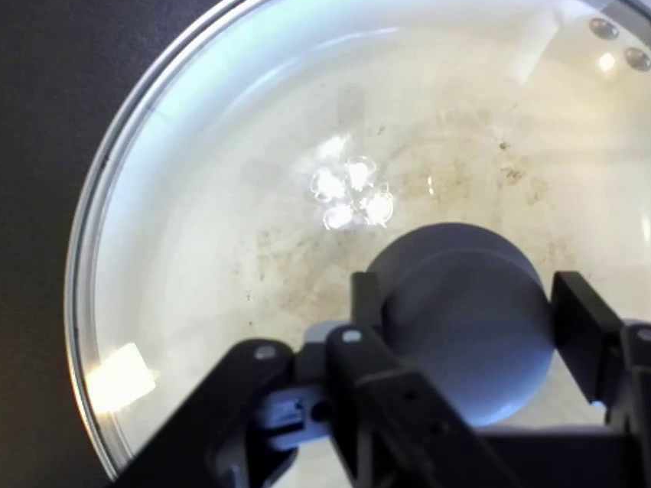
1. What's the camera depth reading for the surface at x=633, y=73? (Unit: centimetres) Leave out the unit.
20.7
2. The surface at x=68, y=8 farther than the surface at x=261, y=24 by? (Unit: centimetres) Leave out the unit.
7.2
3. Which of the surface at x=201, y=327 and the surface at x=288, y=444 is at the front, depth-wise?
surface at x=288, y=444
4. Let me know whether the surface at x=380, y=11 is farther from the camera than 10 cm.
yes
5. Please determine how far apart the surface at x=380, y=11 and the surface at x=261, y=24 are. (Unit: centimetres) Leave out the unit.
4.4
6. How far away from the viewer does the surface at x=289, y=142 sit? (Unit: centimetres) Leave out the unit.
23.2
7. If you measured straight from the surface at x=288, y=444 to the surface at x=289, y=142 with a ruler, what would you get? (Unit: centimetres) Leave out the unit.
14.1
